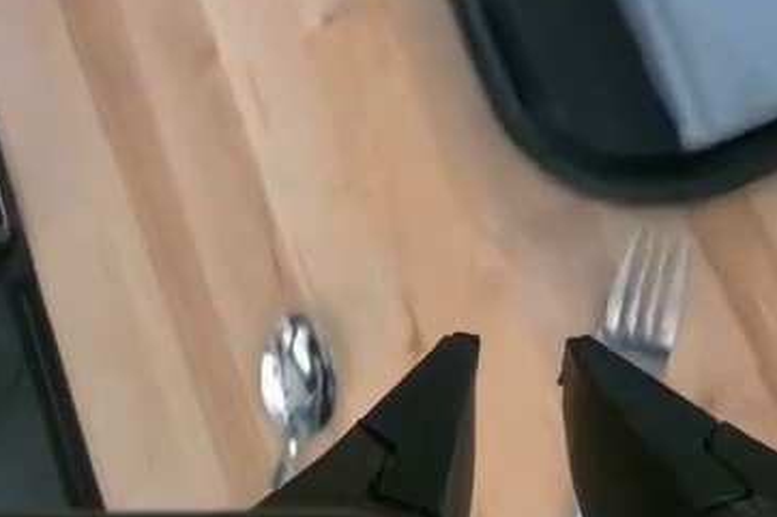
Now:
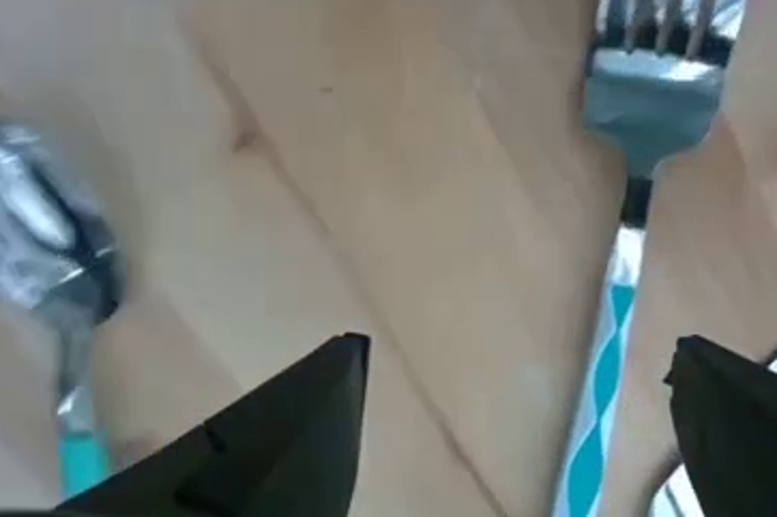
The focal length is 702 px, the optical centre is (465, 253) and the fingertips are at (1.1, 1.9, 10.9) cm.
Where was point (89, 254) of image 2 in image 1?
[322, 389]
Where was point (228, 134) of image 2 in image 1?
[406, 340]
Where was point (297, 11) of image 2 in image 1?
[455, 288]
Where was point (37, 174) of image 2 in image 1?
[312, 343]
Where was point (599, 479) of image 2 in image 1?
out of view
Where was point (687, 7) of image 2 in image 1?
[646, 322]
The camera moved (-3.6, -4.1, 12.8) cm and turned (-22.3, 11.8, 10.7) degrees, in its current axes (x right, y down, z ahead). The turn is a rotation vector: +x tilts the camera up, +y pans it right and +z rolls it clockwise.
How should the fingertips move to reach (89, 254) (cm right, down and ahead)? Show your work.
Same point in image 1: (322, 389)
Lens distortion: small
Corrected for the turn = (322, 389) rotated by (22.3, -11.8, -10.7) degrees = (167, 153)
Disparity in y = 153 - 254 = -101 px
Pixels from centre = 153 - 253 = -100 px
Depth = (focal length × move down - pixels from centre × move ahead) / disparity = (702 × (-4.1) - (-100) × 12.8) / (-101) = (-2878.2 - (-1280)) / (-101) = -1598.2 / (-101) = 15.8 cm
Right of the camera = (x - centre x) × depth / focal length = (89 - 465) × 15.8 / 702 = -8.5 cm
Down from the camera = (y - centre y) × depth / focal length = (254 - 253) × 15.8 / 702 = 0.0 cm
Offset = (right, down, depth) - fingertips = (-8.5, 0.0, 15.8) - (1.1, 1.9, 10.9) = (-9.6, -1.9, 4.9) cm
Between the fingers? no
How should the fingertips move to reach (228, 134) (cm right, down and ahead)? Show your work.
Same point in image 1: (406, 340)
Lens distortion: small
Corrected for the turn = (406, 340) rotated by (22.3, -11.8, -10.7) degrees = (243, 85)
Disparity in y = 85 - 134 = -49 px
Pixels from centre = 85 - 253 = -168 px
Depth = (focal length × move down - pixels from centre × move ahead) / disparity = (702 × (-4.1) - (-168) × 12.8) / (-49) = (-2878.2 - (-2150.4)) / (-49) = -727.8 / (-49) = 14.9 cm
Right of the camera = (x - centre x) × depth / focal length = (228 - 465) × 14.9 / 702 = -5.0 cm
Down from the camera = (y - centre y) × depth / focal length = (134 - 253) × 14.9 / 702 = -2.5 cm
Offset = (right, down, depth) - fingertips = (-5.0, -2.5, 14.9) - (1.1, 1.9, 10.9) = (-6.1, -4.4, 4.0) cm
Between the fingers? no
